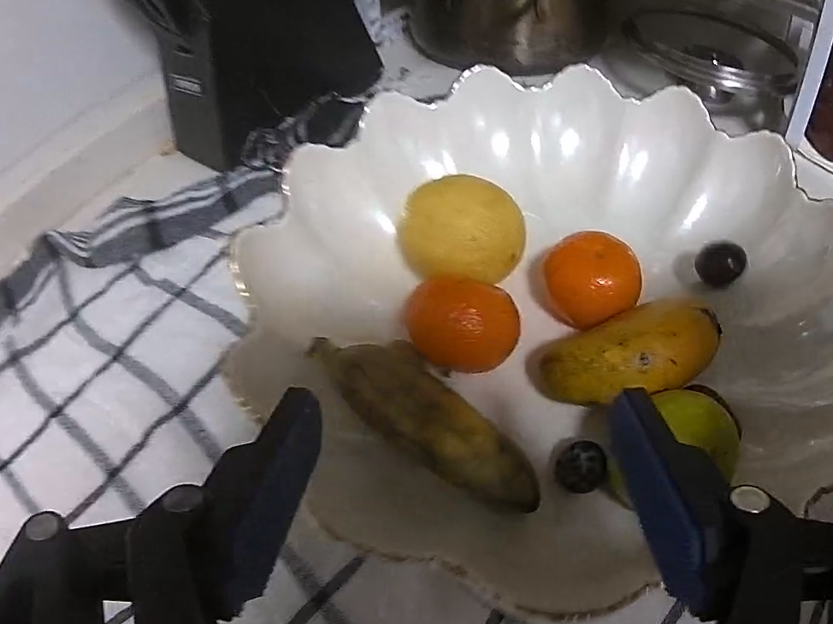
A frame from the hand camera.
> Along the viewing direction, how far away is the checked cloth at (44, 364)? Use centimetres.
24.0 cm.
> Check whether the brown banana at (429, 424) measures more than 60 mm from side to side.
No.
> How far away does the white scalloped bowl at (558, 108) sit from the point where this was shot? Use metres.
0.305 m.
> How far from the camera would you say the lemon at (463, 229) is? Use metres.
0.231 m.
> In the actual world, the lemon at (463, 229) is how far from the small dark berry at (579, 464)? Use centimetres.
11.0 cm.
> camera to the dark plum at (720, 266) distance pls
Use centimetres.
24.7 cm.
